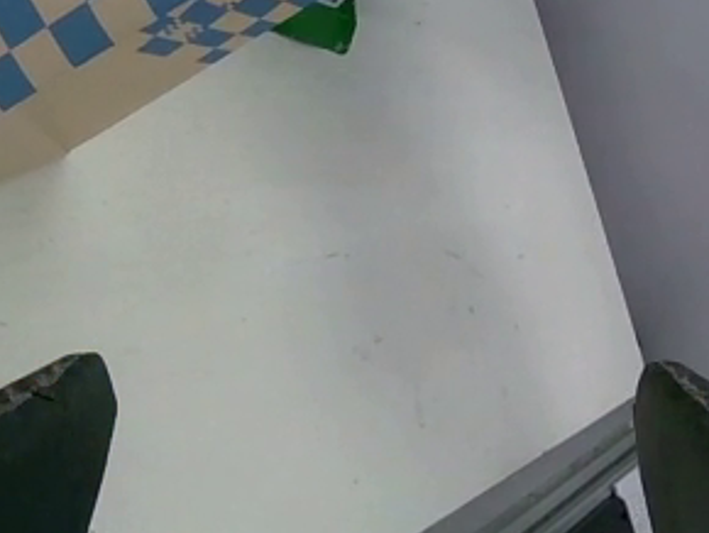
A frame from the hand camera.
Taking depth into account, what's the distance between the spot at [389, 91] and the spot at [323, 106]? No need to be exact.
69 millimetres.
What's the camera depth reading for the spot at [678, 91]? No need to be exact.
785 millimetres.
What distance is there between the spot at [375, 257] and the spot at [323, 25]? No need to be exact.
134 millimetres.
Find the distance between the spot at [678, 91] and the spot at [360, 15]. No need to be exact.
329 millimetres.
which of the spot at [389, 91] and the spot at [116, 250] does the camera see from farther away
The spot at [389, 91].
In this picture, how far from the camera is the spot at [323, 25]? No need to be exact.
542 millimetres.
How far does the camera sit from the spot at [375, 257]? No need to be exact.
541 millimetres.
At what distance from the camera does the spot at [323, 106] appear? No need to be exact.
541 millimetres.
